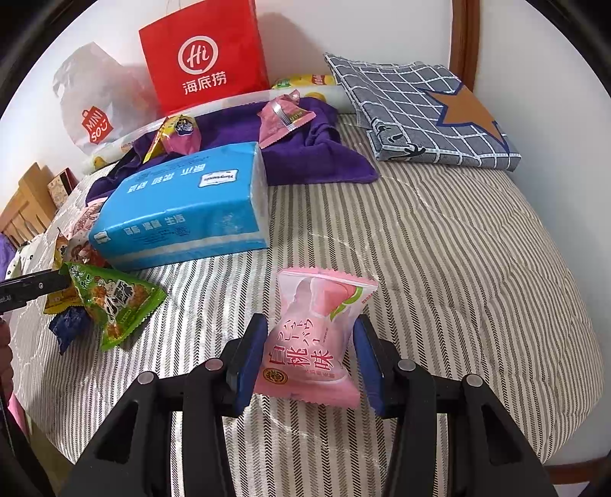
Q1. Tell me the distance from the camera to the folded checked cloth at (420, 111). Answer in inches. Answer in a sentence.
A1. The camera sees the folded checked cloth at (420, 111) at a depth of 11.0 inches.

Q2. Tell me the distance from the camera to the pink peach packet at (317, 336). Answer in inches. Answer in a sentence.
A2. The camera sees the pink peach packet at (317, 336) at a depth of 3.8 inches.

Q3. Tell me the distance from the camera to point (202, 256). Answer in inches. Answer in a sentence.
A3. The camera sees point (202, 256) at a depth of 7.0 inches.

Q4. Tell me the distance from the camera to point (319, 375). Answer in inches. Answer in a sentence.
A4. The camera sees point (319, 375) at a depth of 3.7 inches.

